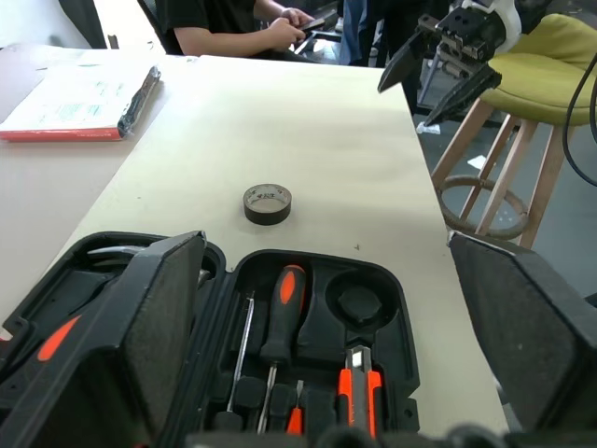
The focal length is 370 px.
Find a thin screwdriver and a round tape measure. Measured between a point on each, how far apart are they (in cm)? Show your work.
Thin screwdriver: pixel (289, 291), depth ≈ 28.1 cm
Round tape measure: pixel (266, 201), depth ≈ 36.8 cm
Gap across the image ≈ 7.9 cm
Depth gap = 36.8 - 28.1 = 8.7 cm
Distance = √(gap across the image² + depth gap²) = √(7.9² + 8.7²) = 11.8 cm
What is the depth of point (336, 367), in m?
0.253
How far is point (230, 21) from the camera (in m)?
1.119
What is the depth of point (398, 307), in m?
0.283
